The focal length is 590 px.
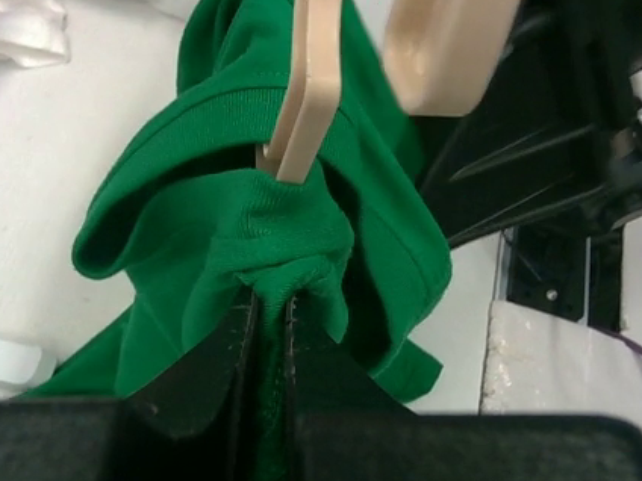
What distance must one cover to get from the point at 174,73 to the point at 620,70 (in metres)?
0.463

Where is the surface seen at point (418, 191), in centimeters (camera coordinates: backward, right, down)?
(-20.5, 3.4, -1.7)

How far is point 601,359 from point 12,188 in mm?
538

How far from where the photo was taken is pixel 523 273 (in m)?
0.553

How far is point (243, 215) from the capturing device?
142mm

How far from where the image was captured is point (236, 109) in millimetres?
161

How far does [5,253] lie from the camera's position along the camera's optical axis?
0.474 meters

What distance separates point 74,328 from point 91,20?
1.059 ft

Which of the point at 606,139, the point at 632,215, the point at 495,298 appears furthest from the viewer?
the point at 495,298

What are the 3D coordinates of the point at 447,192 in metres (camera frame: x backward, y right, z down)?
(-0.208, 0.044, -0.017)

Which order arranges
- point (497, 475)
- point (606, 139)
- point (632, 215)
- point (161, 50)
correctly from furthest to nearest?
point (161, 50) > point (632, 215) > point (606, 139) > point (497, 475)

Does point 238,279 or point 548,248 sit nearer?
point 238,279

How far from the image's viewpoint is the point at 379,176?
0.183m

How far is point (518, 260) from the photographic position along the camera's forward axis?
1.827 feet

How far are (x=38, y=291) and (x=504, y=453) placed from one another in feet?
1.614

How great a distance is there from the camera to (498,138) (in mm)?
209

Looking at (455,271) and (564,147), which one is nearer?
(564,147)

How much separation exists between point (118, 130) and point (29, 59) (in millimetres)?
114

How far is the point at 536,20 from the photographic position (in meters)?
0.193

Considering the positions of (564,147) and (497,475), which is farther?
(564,147)

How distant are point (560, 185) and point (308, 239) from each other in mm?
119

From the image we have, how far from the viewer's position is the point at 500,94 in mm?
205

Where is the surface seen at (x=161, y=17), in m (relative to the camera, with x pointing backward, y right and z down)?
(-0.604, -0.167, -0.233)
